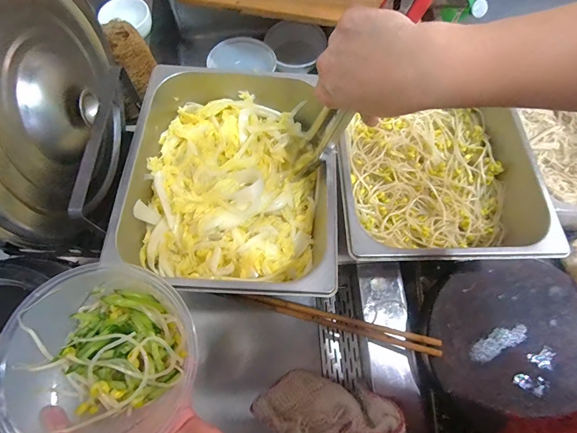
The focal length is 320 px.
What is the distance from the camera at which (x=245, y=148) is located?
488 mm

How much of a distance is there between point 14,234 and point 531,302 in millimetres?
628

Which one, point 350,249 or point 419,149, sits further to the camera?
point 419,149

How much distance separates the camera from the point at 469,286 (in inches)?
18.13

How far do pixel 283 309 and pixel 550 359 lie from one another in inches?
14.32

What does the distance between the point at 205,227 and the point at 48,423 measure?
0.808 ft

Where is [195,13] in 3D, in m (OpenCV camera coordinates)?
(-0.254, -0.550, 0.875)

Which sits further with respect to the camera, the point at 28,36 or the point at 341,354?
the point at 341,354

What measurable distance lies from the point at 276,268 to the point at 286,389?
0.178 m

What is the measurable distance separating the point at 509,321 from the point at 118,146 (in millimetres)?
614

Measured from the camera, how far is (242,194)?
442 mm

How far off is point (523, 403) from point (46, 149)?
638 mm

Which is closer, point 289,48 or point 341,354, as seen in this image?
point 341,354

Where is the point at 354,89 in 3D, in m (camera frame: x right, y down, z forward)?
(0.054, -0.104, 0.264)

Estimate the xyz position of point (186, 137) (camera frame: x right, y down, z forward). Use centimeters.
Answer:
(-15.5, -12.0, 48.6)

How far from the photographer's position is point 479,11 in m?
1.547

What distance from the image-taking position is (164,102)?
0.491 meters

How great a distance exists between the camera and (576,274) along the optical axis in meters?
0.488

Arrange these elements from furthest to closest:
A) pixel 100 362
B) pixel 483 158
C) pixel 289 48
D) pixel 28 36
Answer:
pixel 289 48 > pixel 483 158 > pixel 28 36 > pixel 100 362

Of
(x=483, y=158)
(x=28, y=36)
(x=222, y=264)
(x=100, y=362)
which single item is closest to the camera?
(x=100, y=362)

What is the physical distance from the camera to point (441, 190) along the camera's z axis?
1.598 feet

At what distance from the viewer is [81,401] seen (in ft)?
0.904

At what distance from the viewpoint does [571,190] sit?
1.729ft
